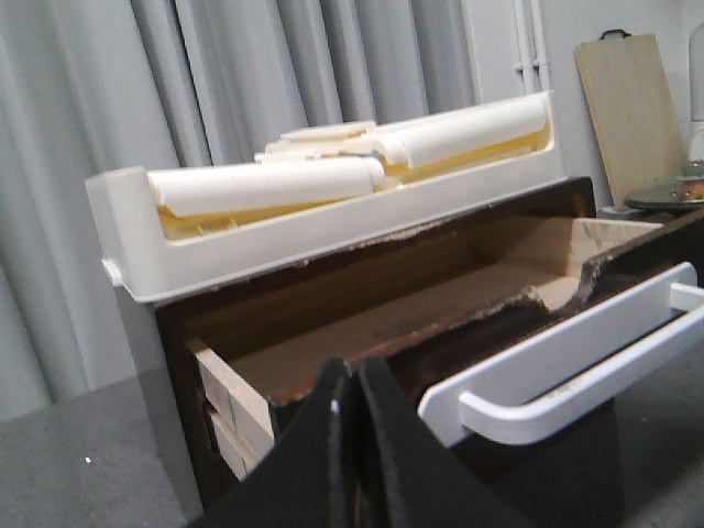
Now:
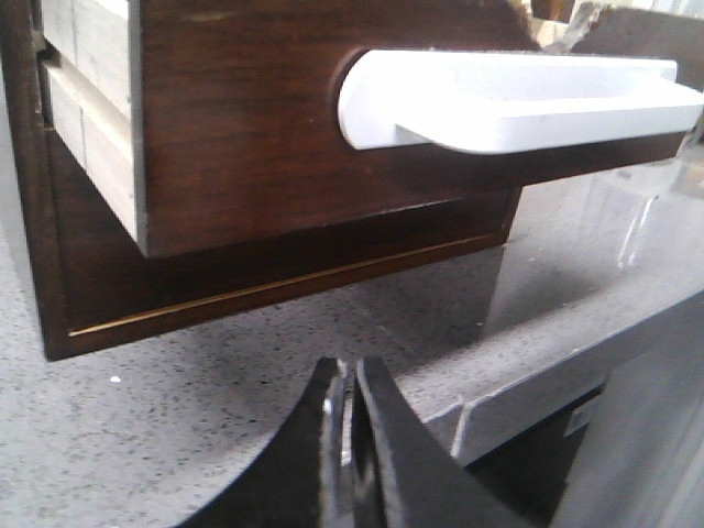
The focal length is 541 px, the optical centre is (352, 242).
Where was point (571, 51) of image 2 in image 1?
[587, 303]
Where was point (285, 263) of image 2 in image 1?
hidden
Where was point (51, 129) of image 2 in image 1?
[218, 455]
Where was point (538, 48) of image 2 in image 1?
[558, 316]
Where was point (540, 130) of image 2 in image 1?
[573, 409]
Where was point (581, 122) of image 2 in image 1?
[606, 386]
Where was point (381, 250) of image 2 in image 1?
[493, 454]
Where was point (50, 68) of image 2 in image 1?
[213, 416]
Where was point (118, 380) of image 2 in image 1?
out of view
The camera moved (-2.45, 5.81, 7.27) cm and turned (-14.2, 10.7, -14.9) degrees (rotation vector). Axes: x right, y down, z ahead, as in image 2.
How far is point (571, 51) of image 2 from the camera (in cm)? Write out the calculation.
Match in image 1: (587, 303)
Lens distortion: small
Without the rotation = (587, 303) rotated by (14.2, -10.7, 14.9) degrees = (469, 212)
Parallax in y = 212 - 51 = 161 px
Pixels from centre = 212 - 242 = -30 px
Depth = (focal length · move down - pixels from centre · move ahead) / parallax = (541 · 5.81 - (-30) · 7.27) / 161 = (3143.21 - (-218.1)) / 161 = 3361.31 / 161 = 20.9 cm
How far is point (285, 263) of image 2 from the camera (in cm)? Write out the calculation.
Match in image 1: hidden, so can't triangulate
Depth ≈ 32.7 cm
